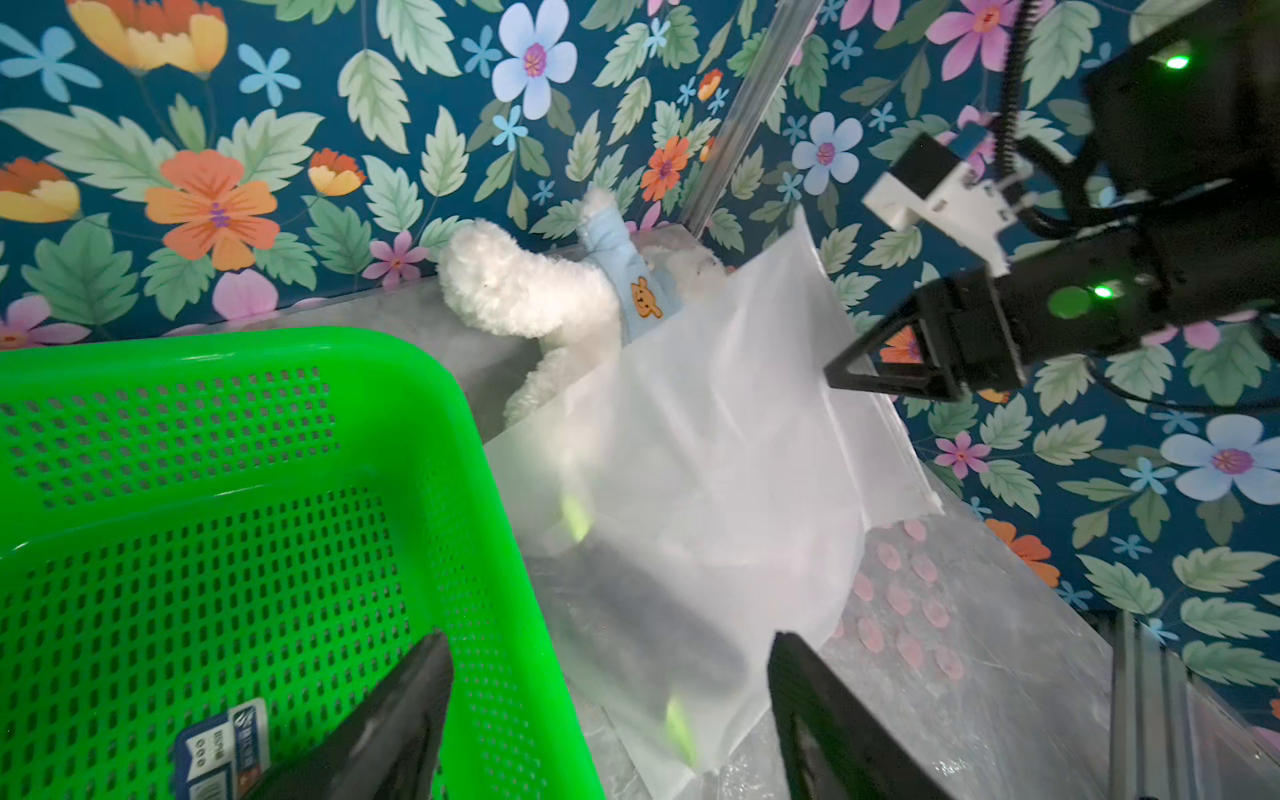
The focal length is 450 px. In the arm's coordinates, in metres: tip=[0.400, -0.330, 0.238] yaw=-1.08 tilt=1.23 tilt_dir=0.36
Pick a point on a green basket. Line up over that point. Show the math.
Green basket: at (255, 521)
Where the gripper would land: (498, 758)
Gap right in the image ≈ -0.162 m
Gap up in the image ≈ 0.110 m
Image right, in the arm's axes = (cos(yaw), sin(yaw)) = (cos(-1.08), sin(-1.08)) = (0.471, -0.882)
Image up, in the arm's axes = (-sin(yaw), cos(yaw)) = (0.882, 0.471)
Move = gap right * image right + gap up * image up = -0.162 * (0.471, -0.882) + 0.110 * (0.882, 0.471) = (0.021, 0.195) m
Goal = tip + move = (0.400, -0.330) + (0.021, 0.195) = (0.421, -0.135) m
Length of the move = sqrt(0.021^2 + 0.195^2) = 0.196 m
Lined up already (within 0.02 m)? 0.196 >= 0.02, so no
